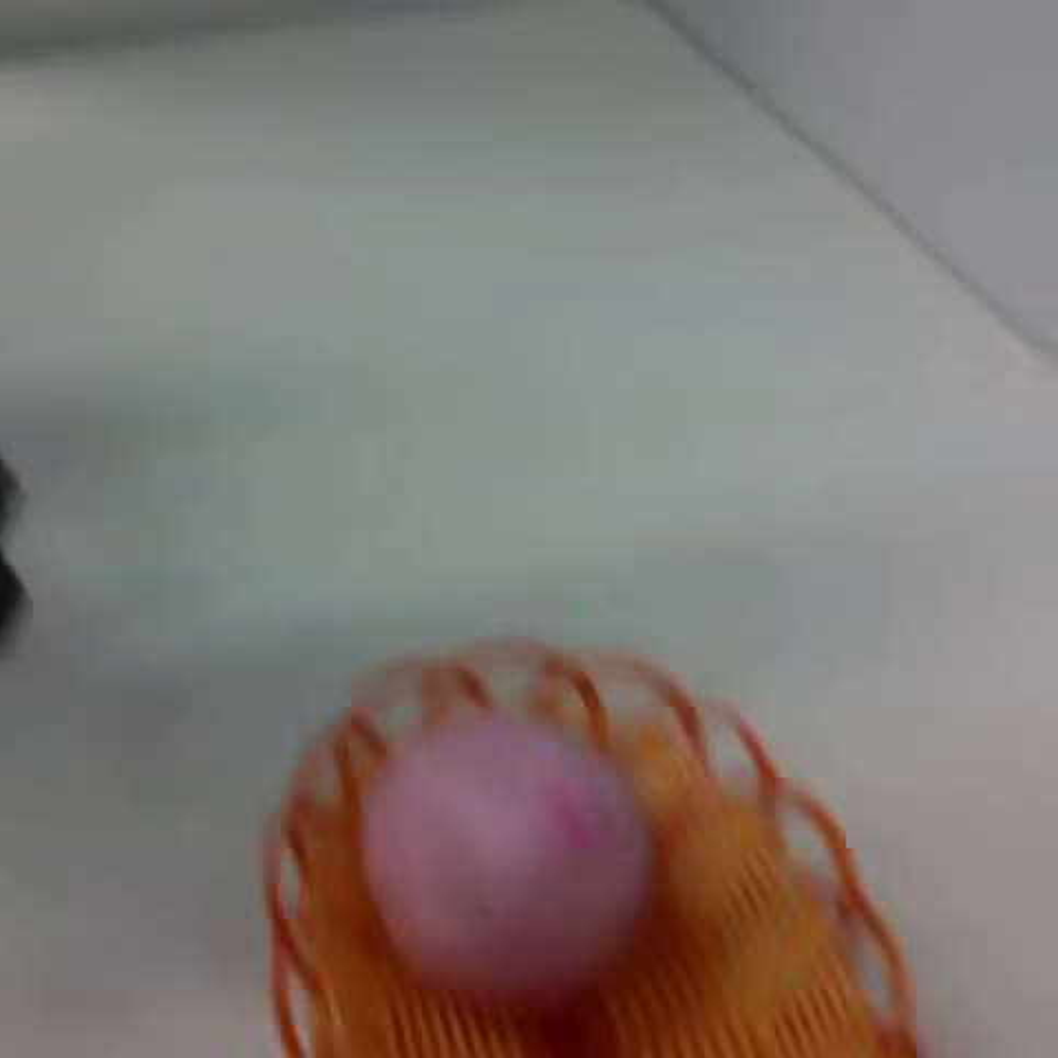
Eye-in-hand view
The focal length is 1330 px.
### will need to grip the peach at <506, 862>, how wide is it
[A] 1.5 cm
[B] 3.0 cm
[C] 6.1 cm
C

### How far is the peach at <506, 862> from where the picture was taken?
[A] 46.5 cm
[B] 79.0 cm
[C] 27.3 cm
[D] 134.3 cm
C

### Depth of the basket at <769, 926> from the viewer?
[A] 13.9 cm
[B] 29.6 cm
B

